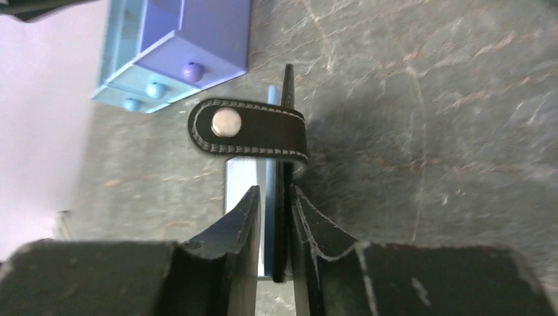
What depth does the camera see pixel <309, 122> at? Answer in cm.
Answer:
20.5 cm
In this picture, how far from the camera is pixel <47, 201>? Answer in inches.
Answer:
27.3 in
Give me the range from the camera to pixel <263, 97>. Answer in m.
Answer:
0.243 m
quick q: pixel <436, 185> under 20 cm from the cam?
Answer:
Yep
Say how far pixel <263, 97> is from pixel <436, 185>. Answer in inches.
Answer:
6.0 in
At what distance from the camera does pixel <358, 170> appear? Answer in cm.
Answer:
17.3 cm
